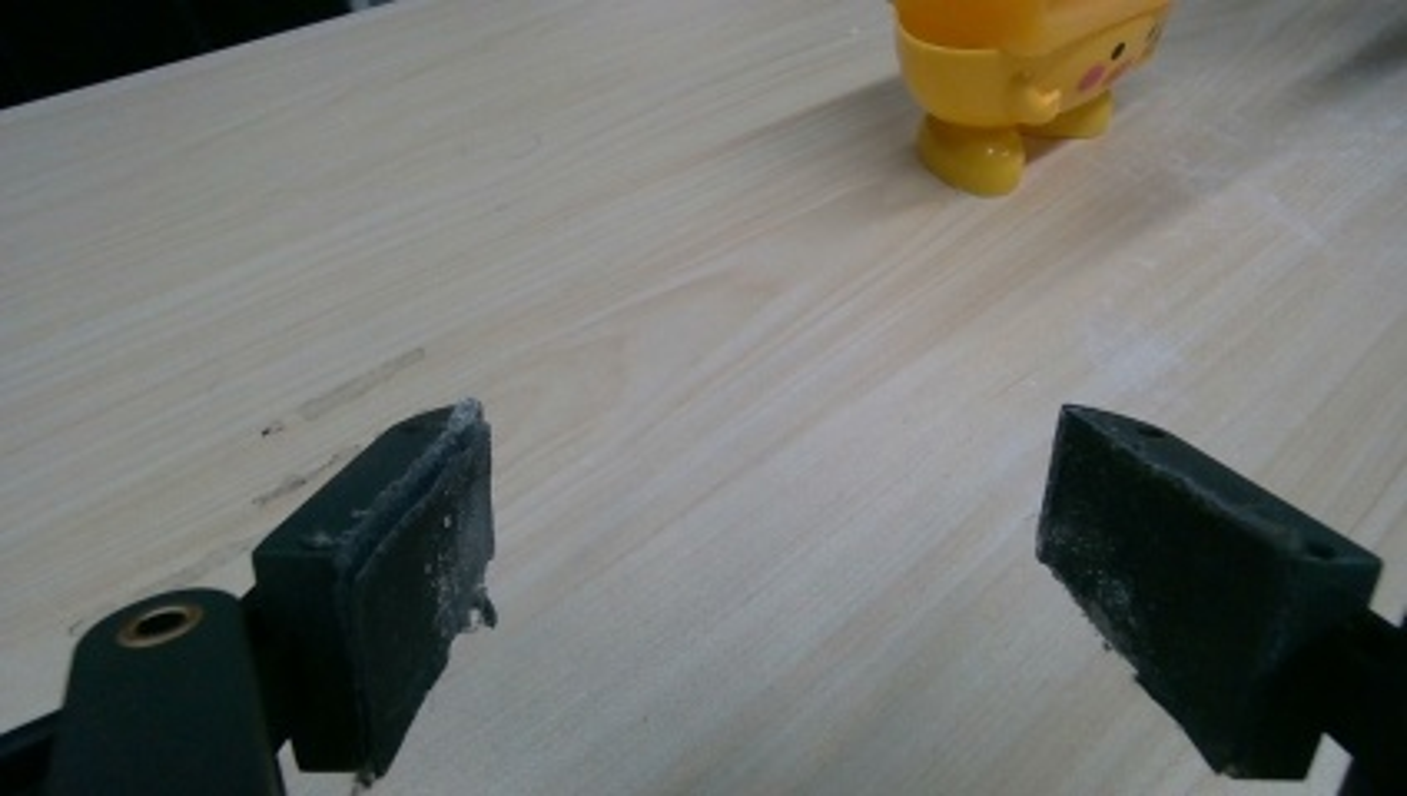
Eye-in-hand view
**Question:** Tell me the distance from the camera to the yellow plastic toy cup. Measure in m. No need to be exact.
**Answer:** It's about 0.23m away.

